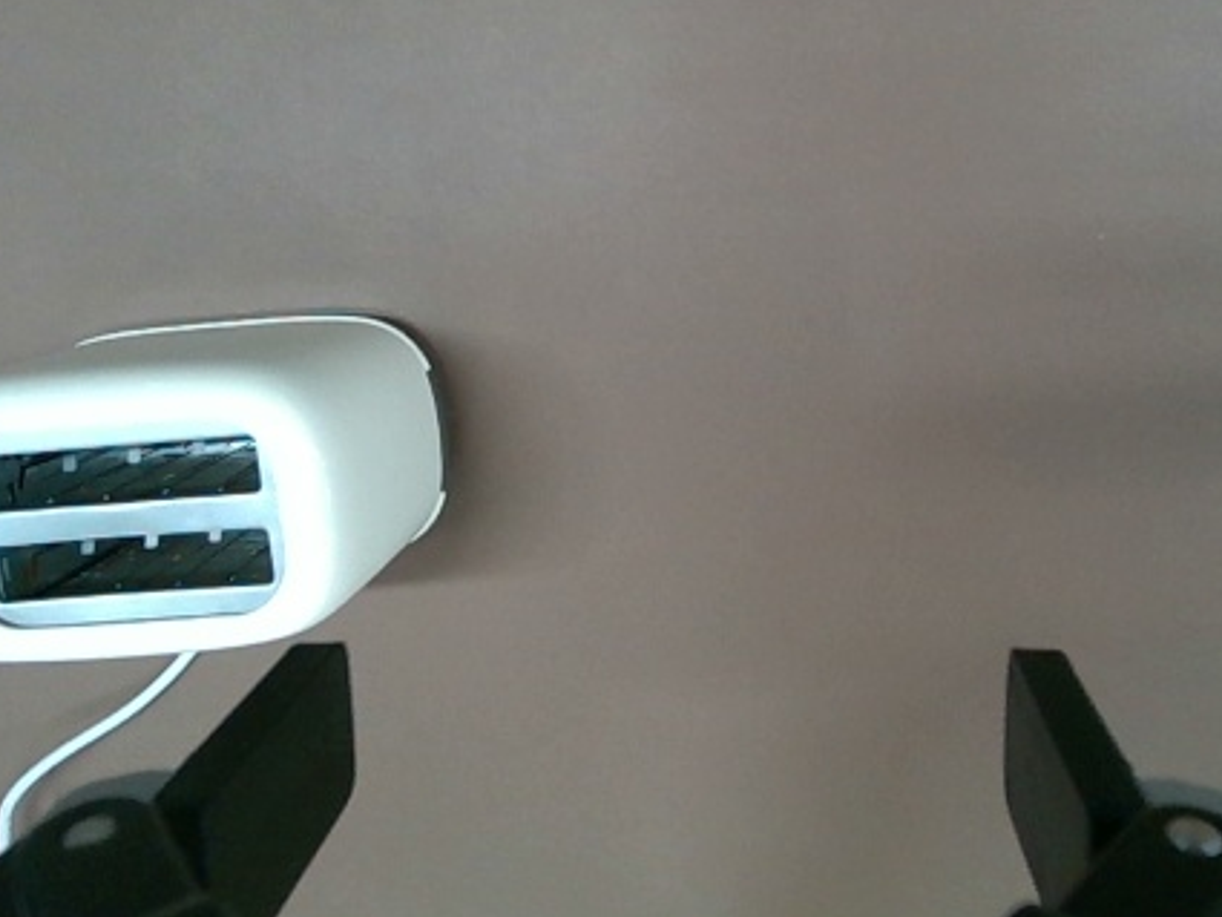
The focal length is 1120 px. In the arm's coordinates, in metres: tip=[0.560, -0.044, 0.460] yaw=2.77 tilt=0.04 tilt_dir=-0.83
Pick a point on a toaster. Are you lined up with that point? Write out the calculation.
Toaster: pixel (150, 515)
Where the gripper would land: (759, 344)
Gap right in the picture ≈ -0.275 m
Gap up in the picture ≈ -0.058 m
Picture right, in the arm's axes = (cos(yaw), sin(yaw)) = (cos(2.77), sin(2.77)) = (-0.932, 0.363)
Picture up, in the arm's axes = (-sin(yaw), cos(yaw)) = (-0.363, -0.932)
Move = gap right * picture right + gap up * picture up = -0.275 * (-0.932, 0.363) + (-0.058) * (-0.363, -0.932) = (0.277, -0.046) m
Target = tip + move = (0.560, -0.044) + (0.277, -0.046) = (0.837, -0.090) m
Length of the move = sqrt(0.277^2 + (-0.046)^2) = 0.281 m
Lined up (within 0.02 m)? 0.281 >= 0.02, so no
